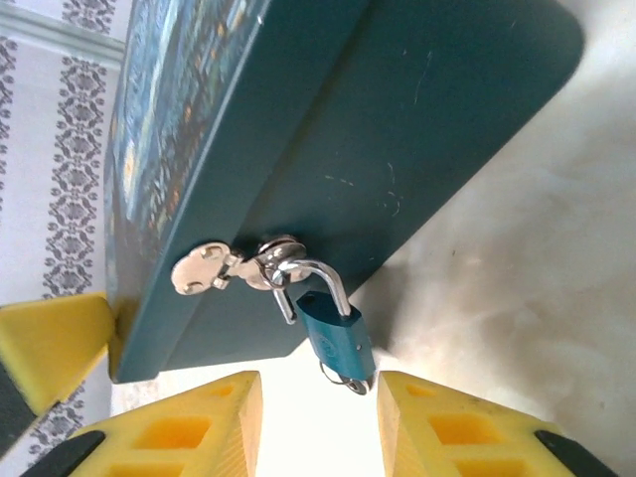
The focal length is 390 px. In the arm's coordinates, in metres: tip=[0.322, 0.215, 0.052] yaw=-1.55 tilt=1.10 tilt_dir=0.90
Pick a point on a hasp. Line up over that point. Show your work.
Hasp: pixel (215, 268)
Where the gripper would land: (435, 373)
Gap right in the picture ≈ -0.016 m
Gap up in the picture ≈ 0.029 m
Picture right, in the arm's axes = (cos(yaw), sin(yaw)) = (cos(-1.55), sin(-1.55)) = (0.021, -1.000)
Picture up, in the arm's axes = (-sin(yaw), cos(yaw)) = (1.000, 0.021)
Move = gap right × picture right + gap up × picture up = -0.016 × (0.021, -1.000) + 0.029 × (1.000, 0.021) = (0.029, 0.017) m
New position = tip + move = (0.322, 0.215) + (0.029, 0.017) = (0.351, 0.232) m
Length of the move = √(0.029² + 0.017²) = 0.034 m
Lined up to begin with (within 0.02 m)? 0.034 ≥ 0.02, so no
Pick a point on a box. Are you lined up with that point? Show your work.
Box: pixel (427, 129)
Where the gripper would land: (435, 373)
Gap right in the picture ≈ 0.024 m (measured parallel to the ground, though from here the point appears left of the landing spot)
Gap up in the picture ≈ 0.060 m
Picture right, in the arm's axes = (cos(yaw), sin(yaw)) = (cos(-1.55), sin(-1.55)) = (0.021, -1.000)
Picture up, in the arm's axes = (-sin(yaw), cos(yaw)) = (1.000, 0.021)
Move = gap right × picture right + gap up × picture up = 0.024 × (0.021, -1.000) + 0.060 × (1.000, 0.021) = (0.061, -0.023) m
New position = tip + move = (0.322, 0.215) + (0.061, -0.023) = (0.383, 0.192) m
Length of the move = √(0.061² + (-0.023)²) = 0.065 m
Lined up (within 0.02 m)? 0.065 ≥ 0.02, so no
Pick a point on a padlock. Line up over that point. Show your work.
Padlock: pixel (336, 336)
Where the gripper would land: (435, 373)
Gap right in the picture ≈ -0.014 m
Gap up in the picture ≈ 0.011 m
Picture right, in the arm's axes = (cos(yaw), sin(yaw)) = (cos(-1.55), sin(-1.55)) = (0.021, -1.000)
Picture up, in the arm's axes = (-sin(yaw), cos(yaw)) = (1.000, 0.021)
Move = gap right × picture right + gap up × picture up = -0.014 × (0.021, -1.000) + 0.011 × (1.000, 0.021) = (0.011, 0.014) m
New position = tip + move = (0.322, 0.215) + (0.011, 0.014) = (0.333, 0.229) m
Length of the move = √(0.011² + 0.014²) = 0.018 m
Lined up to begin with (within 0.02 m)? 0.018 < 0.02, so yes
